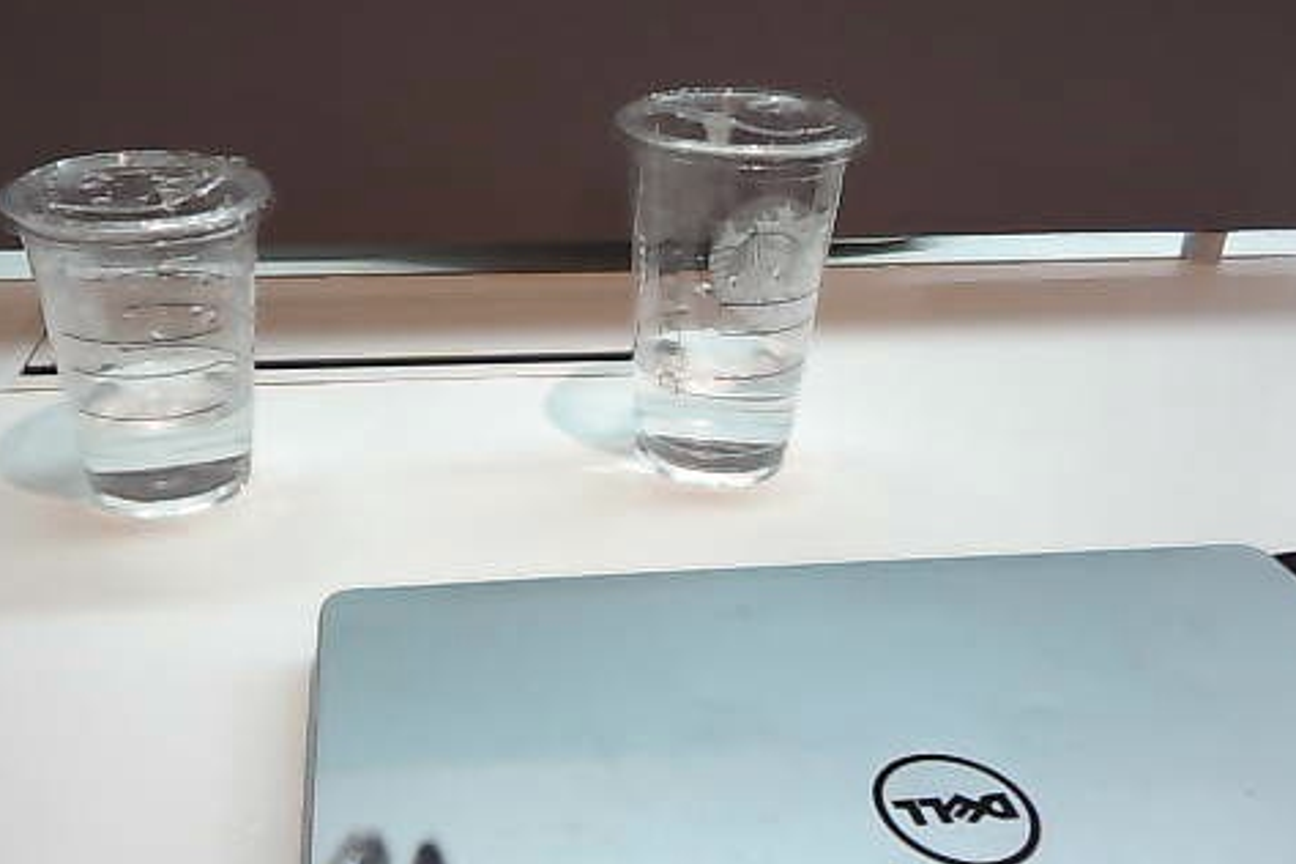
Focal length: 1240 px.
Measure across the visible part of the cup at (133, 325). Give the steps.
True size ≈ 14.0 cm
Endpoints: (133, 151), (133, 515)
Apparent size = 515 - 151 = 364 px
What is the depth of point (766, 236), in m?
0.461
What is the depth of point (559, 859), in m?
0.300
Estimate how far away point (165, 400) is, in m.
0.462
